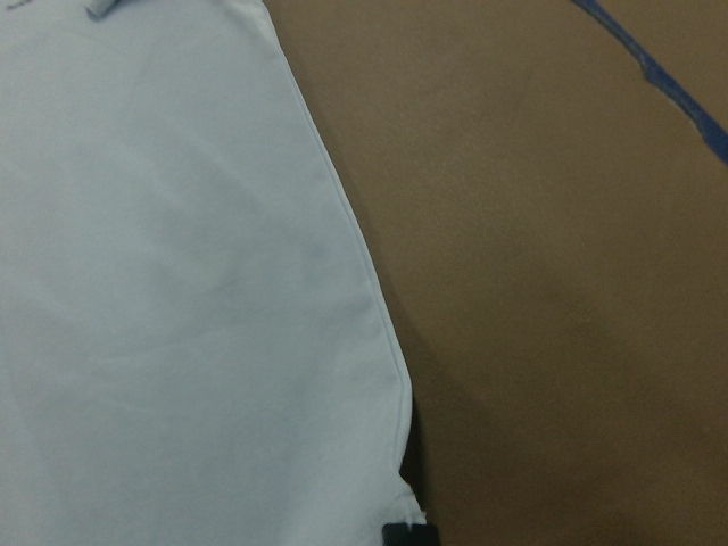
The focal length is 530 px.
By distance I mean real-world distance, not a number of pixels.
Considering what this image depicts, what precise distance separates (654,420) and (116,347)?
26.5cm

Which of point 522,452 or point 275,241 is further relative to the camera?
point 275,241

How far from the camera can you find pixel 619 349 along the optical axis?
229 mm

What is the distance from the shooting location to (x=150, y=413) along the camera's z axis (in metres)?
0.27

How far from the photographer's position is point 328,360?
25.7 cm

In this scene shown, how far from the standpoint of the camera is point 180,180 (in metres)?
0.32

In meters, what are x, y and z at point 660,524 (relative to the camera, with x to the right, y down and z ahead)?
(0.113, 0.097, 0.201)

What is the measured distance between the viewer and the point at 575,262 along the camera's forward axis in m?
0.25

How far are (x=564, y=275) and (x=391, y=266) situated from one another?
0.08 m

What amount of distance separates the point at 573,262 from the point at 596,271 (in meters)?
0.01

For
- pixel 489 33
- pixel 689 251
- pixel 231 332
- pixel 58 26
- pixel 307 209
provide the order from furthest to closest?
pixel 58 26, pixel 489 33, pixel 307 209, pixel 231 332, pixel 689 251

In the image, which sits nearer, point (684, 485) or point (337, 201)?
point (684, 485)

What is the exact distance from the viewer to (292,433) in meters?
0.25

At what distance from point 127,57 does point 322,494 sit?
333 millimetres

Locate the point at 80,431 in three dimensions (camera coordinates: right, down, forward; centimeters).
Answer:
(-14.8, 8.3, 27.2)

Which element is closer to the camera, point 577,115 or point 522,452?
point 522,452

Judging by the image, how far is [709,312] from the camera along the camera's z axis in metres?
0.23

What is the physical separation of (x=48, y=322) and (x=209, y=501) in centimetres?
14.8

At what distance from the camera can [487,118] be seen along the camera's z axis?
0.29m

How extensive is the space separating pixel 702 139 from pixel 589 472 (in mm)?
171

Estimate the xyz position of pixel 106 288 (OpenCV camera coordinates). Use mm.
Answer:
(-150, 10, 304)

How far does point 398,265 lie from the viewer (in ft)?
0.88

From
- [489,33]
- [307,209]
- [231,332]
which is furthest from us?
[489,33]
